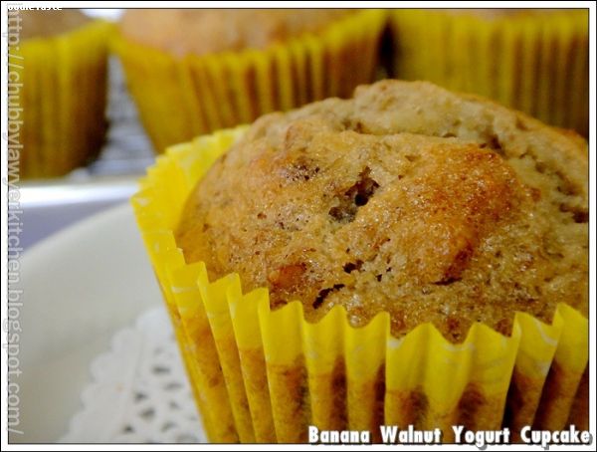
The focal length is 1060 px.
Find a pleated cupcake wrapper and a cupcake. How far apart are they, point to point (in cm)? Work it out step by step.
Pleated cupcake wrapper: at (339, 354), depth ~ 15.0 cm
Cupcake: at (376, 268), depth ~ 15.1 cm
Difference in the image plane ~ 1.3 cm
Depth difference = 15.1 - 15.0 = 0.1 cm
Total distance = sqrt(difference in the image plane**2 + depth difference**2) = sqrt(1.3**2 + 0.1**2) = 1.3 cm
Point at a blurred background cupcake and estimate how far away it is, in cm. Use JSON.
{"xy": [241, 63], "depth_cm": 26.0}
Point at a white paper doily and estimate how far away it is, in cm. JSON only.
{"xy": [138, 390], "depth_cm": 19.5}
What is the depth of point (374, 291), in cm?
15.0
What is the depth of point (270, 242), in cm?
15.6
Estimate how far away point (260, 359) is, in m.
0.16
